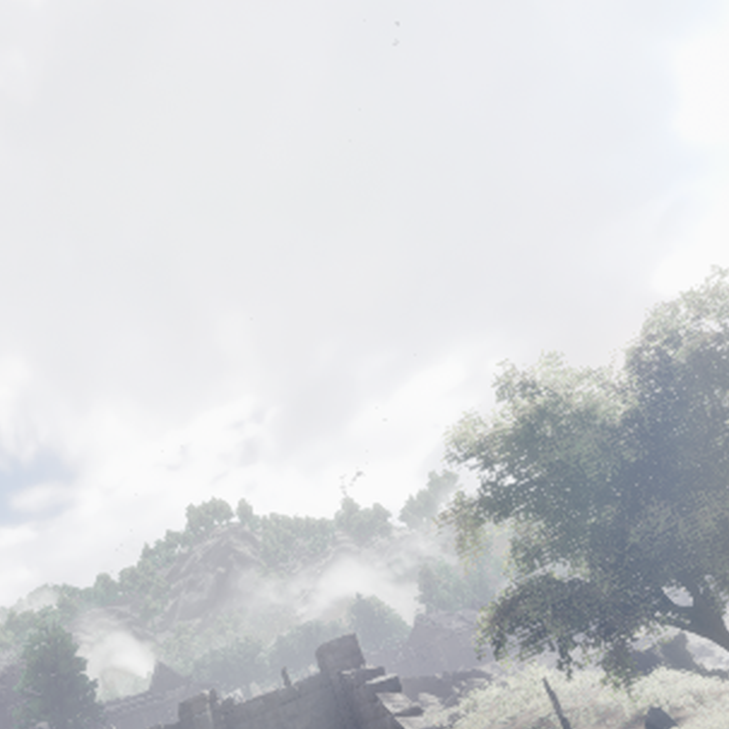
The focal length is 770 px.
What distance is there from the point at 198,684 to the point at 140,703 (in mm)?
5893

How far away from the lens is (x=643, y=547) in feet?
53.5

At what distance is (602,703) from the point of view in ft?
85.6

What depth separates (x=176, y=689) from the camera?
67.7m

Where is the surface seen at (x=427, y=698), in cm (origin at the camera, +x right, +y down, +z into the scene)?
(291, 1849, 4554)

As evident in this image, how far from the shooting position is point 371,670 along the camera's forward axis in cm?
2386

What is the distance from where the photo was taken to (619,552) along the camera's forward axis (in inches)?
632

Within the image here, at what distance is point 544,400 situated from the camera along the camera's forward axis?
647 inches

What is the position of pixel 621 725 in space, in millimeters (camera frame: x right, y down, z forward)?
(7066, 10299, 24424)

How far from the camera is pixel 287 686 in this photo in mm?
26151

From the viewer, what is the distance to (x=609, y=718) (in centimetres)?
2520

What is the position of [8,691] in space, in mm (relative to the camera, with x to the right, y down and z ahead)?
(-34186, 30879, 71626)

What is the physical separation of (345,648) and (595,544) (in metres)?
12.8

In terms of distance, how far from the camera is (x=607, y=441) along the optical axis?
52.6 feet
